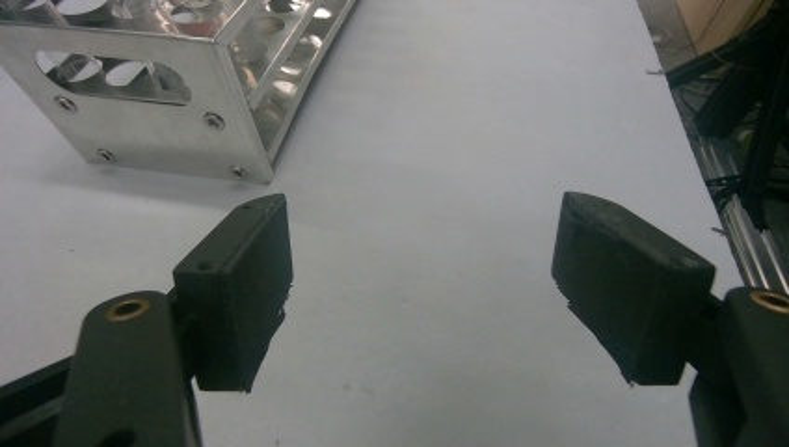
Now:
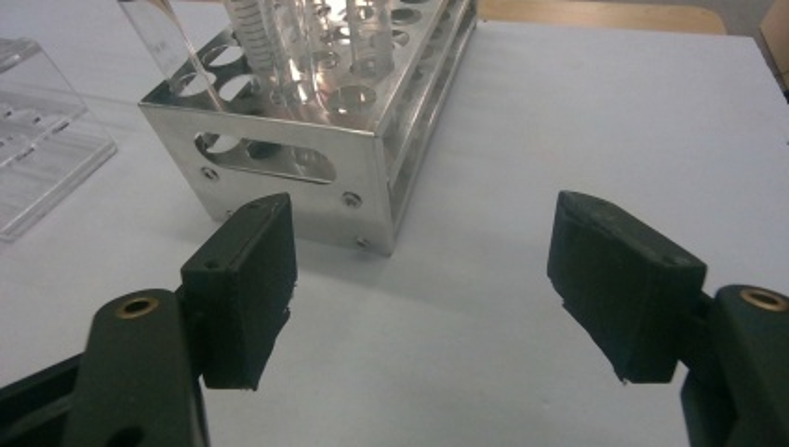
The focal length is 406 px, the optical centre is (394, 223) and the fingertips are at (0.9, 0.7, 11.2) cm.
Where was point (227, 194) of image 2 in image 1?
[92, 128]
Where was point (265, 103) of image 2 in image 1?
[105, 15]
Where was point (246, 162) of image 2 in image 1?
[103, 88]
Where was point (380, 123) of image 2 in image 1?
[222, 30]
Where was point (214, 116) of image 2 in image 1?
[49, 29]
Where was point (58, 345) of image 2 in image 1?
out of view
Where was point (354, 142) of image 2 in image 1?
[196, 51]
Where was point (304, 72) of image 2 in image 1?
out of view
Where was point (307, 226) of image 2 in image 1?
[182, 158]
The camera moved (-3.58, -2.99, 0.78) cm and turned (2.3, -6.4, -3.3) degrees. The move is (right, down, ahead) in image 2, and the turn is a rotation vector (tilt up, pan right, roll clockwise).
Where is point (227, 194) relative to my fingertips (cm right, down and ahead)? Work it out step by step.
Same point in image 1: (92, 128)
Lens distortion: small
With the camera's turn undone = (92, 128) rotated by (-2.3, 6.4, 3.3) degrees = (164, 136)
Parallax in x = 164 - 227 = -63 px
Pixels from centre = 164 - 394 = -230 px
Depth = (focal length · move right - pixels from centre · move ahead) / parallax = (406 · (-3.58) - (-230) · 0.78) / (-63) = (-1453.48 - (-179.4)) / (-63) = -1274.08 / (-63) = 20.2 cm
Right of the camera = (x - centre x) · depth / focal length = (227 - 394) · 20.2 / 406 = -8.3 cm
Down from the camera = (y - centre y) · depth / focal length = (194 - 223) · 20.2 / 406 = -1.4 cm
Offset = (right, down, depth) - fingertips = (-8.3, -1.4, 20.2) - (0.9, 0.7, 11.2) = (-9.2, -2.1, 9.0) cm
Would closing now pinch that exact spot? no
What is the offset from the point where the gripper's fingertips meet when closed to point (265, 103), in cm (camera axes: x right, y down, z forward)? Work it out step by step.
Same point in image 1: (105, 15)
Lens distortion: small
With the camera's turn undone = (105, 15) rotated by (-2.3, 6.4, 3.3) degrees = (184, 34)
Parallax in x = 184 - 265 = -81 px
Pixels from centre = 184 - 394 = -210 px
Depth = (focal length · move right - pixels from centre · move ahead) / parallax = (406 · (-3.58) - (-210) · 0.78) / (-81) = (-1453.48 - (-163.8)) / (-81) = -1289.68 / (-81) = 15.9 cm
Right of the camera = (x - centre x) · depth / focal length = (265 - 394) · 15.9 / 406 = -5.1 cm
Down from the camera = (y - centre y) · depth / focal length = (103 - 223) · 15.9 / 406 = -4.7 cm
Offset = (right, down, depth) - fingertips = (-5.1, -4.7, 15.9) - (0.9, 0.7, 11.2) = (-6.0, -5.4, 4.7) cm
Would closing now pinch that exact spot? no
